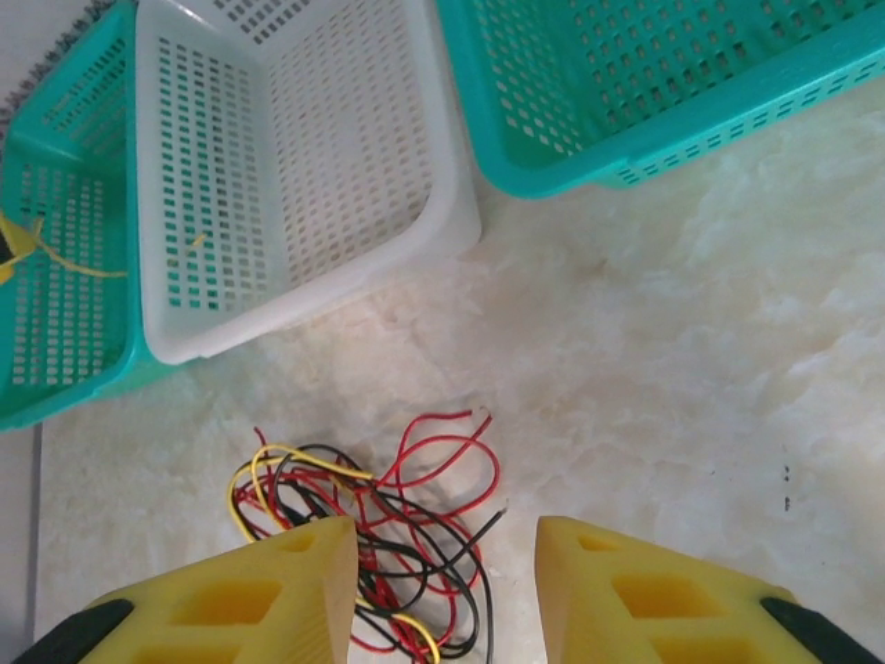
Imagine arms parked at each side of the frame. Which arm, right or left, would need to stretch less to reach the white basket seen at (306, 165)?
1) right
2) left
2
Bucketing x into two bins where bin 0 is the left half, which does the part of the teal basket seen at (610, 93) fall in, column 0 or column 1?
1) column 1
2) column 0
1
